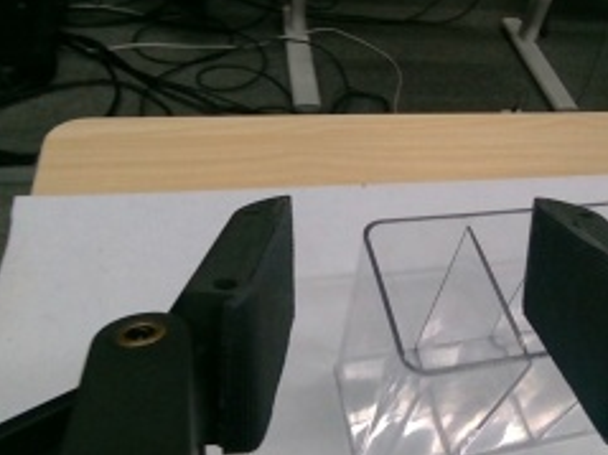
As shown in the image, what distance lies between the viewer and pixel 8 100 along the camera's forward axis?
1.390 m

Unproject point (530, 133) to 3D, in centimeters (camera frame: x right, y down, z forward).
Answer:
(18.6, -7.8, 43.5)

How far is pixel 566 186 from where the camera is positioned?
365 millimetres

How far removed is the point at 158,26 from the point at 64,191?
4.685 ft

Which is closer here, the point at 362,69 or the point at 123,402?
the point at 123,402

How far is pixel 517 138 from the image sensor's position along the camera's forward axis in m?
0.429

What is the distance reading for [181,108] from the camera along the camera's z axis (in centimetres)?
142.7

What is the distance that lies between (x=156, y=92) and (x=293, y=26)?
0.438m

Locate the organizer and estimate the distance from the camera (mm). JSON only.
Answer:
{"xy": [446, 352], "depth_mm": 278}

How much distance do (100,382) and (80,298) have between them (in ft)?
0.796

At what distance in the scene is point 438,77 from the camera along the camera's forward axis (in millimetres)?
1582

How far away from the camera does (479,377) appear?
16.9 centimetres

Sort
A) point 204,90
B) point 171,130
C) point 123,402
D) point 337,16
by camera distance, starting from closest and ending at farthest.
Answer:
point 123,402 → point 171,130 → point 204,90 → point 337,16

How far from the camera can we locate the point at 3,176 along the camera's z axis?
123.3cm

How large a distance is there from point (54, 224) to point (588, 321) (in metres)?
0.299

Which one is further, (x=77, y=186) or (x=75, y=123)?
(x=75, y=123)

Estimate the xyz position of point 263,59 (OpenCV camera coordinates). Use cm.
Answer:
(-10.9, -47.1, 158.3)

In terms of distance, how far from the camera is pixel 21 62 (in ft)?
4.414
